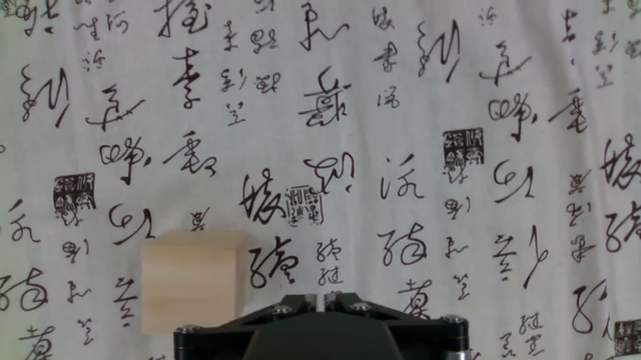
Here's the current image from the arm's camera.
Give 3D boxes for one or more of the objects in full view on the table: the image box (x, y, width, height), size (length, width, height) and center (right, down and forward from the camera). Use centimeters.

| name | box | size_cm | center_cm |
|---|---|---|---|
| light wooden block | [141, 231, 106, 103] | [6.4, 6.4, 5.7] | [-8.6, 7.0, 32.5] |

